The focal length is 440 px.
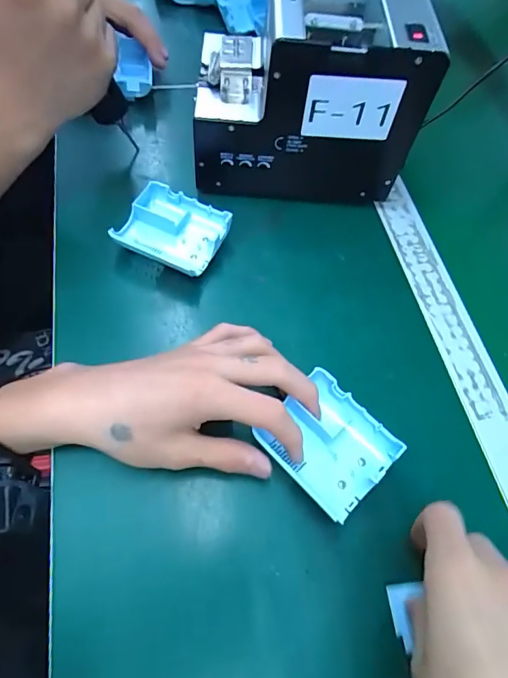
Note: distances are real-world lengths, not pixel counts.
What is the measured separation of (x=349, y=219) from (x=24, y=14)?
289mm

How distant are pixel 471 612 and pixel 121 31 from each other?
551mm

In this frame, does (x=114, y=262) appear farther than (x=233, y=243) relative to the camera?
No

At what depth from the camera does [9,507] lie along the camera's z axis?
26.1cm

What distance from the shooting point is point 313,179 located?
389 mm

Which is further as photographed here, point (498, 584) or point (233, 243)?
point (233, 243)

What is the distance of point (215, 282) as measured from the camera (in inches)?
14.53

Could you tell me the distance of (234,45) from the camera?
1.110ft

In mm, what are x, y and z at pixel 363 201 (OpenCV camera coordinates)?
(104, -131, 407)

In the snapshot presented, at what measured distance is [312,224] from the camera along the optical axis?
0.40 meters

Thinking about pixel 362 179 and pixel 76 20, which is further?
pixel 362 179

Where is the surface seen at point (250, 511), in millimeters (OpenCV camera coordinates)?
(-2, 115, 301)

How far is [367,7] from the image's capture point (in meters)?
0.35

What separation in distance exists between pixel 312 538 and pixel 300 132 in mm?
298

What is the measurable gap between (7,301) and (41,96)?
26.8 cm

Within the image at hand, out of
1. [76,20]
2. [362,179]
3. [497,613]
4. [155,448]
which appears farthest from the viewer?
[362,179]

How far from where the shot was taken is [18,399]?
0.887 ft

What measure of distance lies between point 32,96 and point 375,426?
350 millimetres

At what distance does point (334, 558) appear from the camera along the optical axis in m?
0.29

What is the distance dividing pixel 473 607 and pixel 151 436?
17.8 cm

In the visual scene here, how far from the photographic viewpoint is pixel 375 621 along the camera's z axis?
273 millimetres

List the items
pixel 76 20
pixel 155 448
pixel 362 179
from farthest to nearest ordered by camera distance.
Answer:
pixel 362 179 > pixel 76 20 > pixel 155 448

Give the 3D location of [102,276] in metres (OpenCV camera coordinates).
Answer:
(-0.128, -0.054, 0.370)
